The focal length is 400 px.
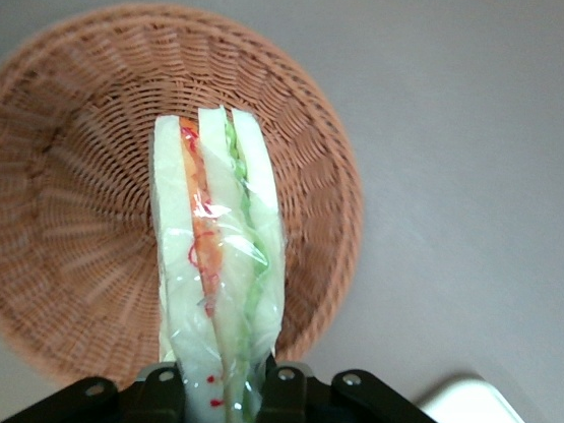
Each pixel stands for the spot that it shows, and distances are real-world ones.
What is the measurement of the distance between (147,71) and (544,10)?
31.8cm

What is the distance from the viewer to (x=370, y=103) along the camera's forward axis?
1.060 feet

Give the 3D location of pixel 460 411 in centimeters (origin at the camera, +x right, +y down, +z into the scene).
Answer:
(16.6, 18.5, 36.4)

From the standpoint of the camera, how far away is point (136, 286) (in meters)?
0.323

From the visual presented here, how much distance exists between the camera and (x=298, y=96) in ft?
0.889

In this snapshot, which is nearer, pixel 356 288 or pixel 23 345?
pixel 23 345

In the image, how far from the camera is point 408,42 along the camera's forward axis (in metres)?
0.317

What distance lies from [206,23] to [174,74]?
0.184 ft

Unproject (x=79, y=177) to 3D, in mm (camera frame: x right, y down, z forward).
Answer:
(-161, -27, 312)

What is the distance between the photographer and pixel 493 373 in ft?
1.194

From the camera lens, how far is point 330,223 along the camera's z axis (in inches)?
11.71

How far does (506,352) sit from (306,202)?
234 millimetres

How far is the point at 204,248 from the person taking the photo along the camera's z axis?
0.416 ft

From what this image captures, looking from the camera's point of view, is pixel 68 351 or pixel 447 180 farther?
pixel 447 180

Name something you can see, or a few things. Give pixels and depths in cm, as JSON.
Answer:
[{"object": "sandwich", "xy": [216, 256], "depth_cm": 12.7}, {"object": "basket", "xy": [52, 216], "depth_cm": 31.4}]

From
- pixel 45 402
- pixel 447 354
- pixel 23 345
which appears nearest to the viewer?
pixel 45 402

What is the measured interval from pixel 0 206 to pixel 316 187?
23.9 centimetres

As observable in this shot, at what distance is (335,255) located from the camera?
0.293m
